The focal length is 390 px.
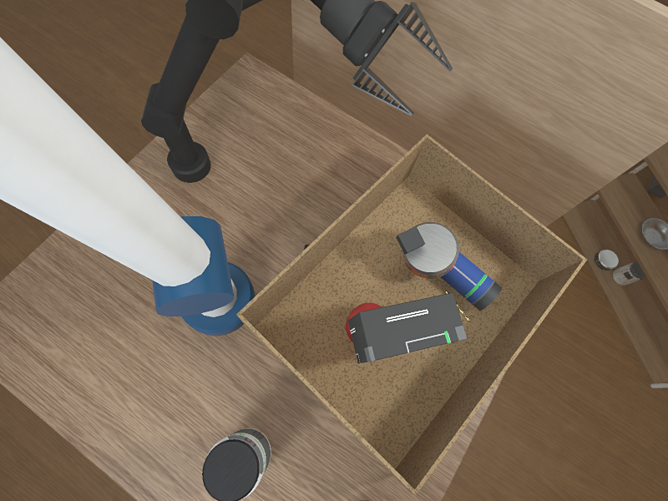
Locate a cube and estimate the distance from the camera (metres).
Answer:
(410, 240), 0.575 metres

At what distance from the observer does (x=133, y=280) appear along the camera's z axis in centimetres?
63.2

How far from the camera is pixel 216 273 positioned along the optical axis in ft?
1.45

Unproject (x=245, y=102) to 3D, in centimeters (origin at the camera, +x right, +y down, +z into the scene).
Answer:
(-17.3, -28.9, 76.8)

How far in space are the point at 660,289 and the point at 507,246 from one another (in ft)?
3.67

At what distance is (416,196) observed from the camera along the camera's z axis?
2.360ft

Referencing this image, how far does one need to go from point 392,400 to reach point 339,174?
398 mm

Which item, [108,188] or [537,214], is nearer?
[108,188]

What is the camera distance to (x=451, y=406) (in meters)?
0.57

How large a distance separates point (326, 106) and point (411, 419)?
1.916ft

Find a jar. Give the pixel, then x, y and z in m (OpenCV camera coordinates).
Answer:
[236,465], at (-0.106, 0.235, 0.432)

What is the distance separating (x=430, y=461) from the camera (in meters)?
0.48

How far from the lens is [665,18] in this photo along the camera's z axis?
0.51 m

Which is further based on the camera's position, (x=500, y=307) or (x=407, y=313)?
(x=500, y=307)

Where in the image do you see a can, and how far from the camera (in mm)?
(433, 251), 597 mm

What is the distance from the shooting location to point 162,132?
1.877 ft

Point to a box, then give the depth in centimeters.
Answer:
(406, 327), 48.9 centimeters

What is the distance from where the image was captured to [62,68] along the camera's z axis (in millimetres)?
1820

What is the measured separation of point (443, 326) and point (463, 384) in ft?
0.51

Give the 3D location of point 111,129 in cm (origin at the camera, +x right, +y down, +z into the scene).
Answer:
(-97.4, -52.8, 172.7)

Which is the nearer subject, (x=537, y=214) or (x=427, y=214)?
(x=427, y=214)
